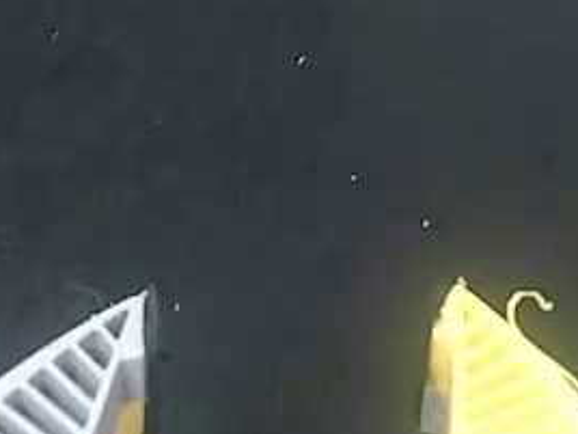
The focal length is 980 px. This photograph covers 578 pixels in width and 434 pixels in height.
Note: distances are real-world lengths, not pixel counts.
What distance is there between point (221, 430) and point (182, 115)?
8.9 cm

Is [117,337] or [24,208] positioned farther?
[24,208]

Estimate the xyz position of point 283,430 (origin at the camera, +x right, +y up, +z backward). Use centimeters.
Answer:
(-0.1, -5.0, -23.1)

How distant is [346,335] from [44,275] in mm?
76

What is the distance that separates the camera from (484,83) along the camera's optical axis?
1.011 ft

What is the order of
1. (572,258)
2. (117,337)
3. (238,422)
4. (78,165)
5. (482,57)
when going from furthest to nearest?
1. (482,57)
2. (572,258)
3. (78,165)
4. (238,422)
5. (117,337)

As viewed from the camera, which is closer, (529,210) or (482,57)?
(529,210)

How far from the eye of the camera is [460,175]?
0.937ft

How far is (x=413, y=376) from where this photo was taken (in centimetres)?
24.8

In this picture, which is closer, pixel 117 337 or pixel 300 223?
pixel 117 337

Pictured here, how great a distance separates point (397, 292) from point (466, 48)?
0.315 ft

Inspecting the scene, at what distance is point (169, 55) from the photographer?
280 millimetres

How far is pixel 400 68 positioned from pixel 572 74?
6.0cm

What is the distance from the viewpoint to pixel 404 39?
0.31m

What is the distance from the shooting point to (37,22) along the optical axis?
27.2 cm

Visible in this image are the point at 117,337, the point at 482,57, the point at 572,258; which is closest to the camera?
the point at 117,337

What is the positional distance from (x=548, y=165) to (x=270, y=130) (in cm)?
8.6

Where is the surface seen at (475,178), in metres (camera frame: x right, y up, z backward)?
(0.054, 0.011, -0.287)

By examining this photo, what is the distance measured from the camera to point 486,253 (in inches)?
10.78

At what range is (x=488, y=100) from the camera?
12.00 inches

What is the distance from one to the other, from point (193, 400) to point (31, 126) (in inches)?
3.32

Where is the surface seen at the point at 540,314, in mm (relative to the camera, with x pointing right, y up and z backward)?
(67, -26, -268)

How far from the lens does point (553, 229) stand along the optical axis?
28.4 centimetres
